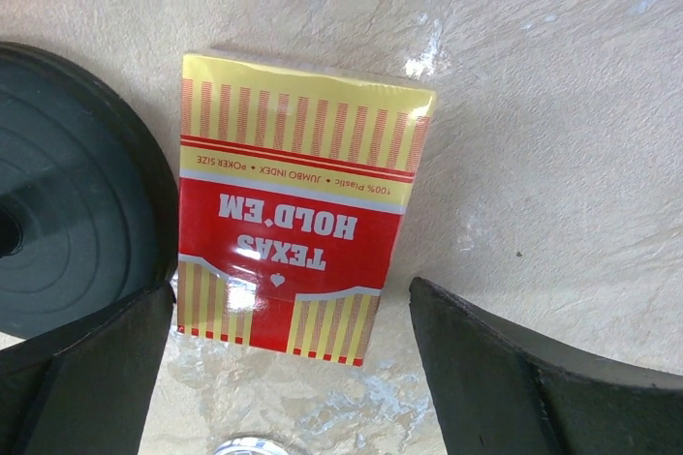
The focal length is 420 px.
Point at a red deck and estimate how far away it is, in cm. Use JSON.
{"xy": [294, 198], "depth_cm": 12.0}
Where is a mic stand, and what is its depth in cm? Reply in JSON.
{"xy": [18, 184], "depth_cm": 13.4}
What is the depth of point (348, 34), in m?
0.12
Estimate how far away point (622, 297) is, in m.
0.14
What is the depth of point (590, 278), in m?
0.14
